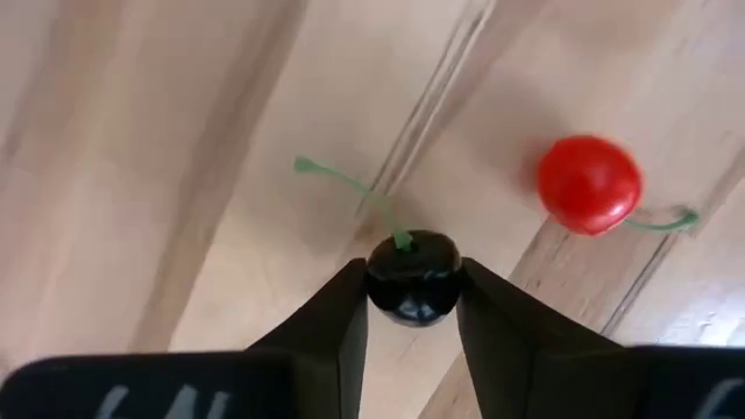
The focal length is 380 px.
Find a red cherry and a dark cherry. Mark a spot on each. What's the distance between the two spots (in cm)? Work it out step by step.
Red cherry: pixel (588, 184), depth ≈ 9.2 cm
Dark cherry: pixel (414, 276), depth ≈ 9.4 cm
Offset in the image plane ≈ 4.8 cm
Depth offset = 9.4 − 9.2 = 0.2 cm
Total distance = √(offset in the image plane² + depth offset²) = √(4.8² + 0.2²) = 4.8 cm
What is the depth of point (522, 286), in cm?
11.8
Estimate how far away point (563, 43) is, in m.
0.098
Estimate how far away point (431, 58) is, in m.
0.100
